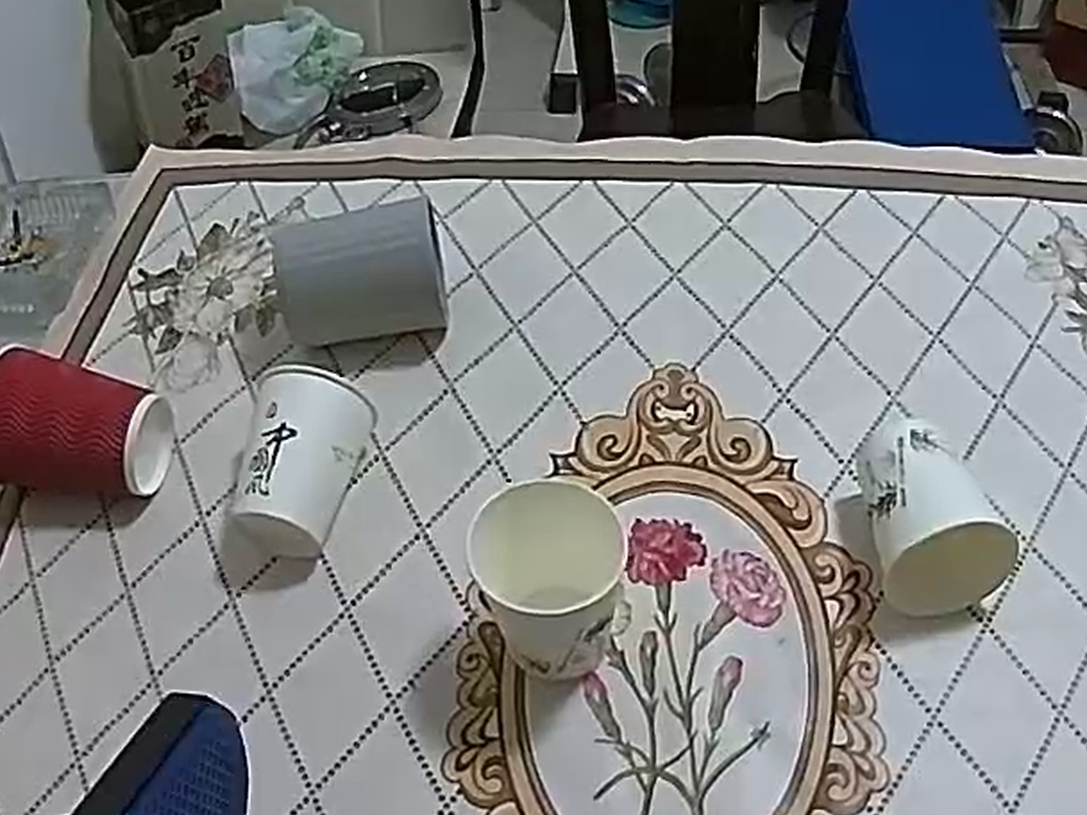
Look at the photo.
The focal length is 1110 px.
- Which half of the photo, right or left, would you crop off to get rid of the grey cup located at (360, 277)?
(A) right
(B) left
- B
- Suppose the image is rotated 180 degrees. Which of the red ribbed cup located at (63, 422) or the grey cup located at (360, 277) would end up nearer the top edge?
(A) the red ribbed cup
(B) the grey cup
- A
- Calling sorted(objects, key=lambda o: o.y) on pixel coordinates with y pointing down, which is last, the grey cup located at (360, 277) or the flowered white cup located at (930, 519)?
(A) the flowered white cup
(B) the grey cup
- A
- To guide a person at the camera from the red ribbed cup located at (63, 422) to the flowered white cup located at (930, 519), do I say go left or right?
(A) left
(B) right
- B
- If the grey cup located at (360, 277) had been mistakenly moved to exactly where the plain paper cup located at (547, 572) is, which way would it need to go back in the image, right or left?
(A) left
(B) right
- A
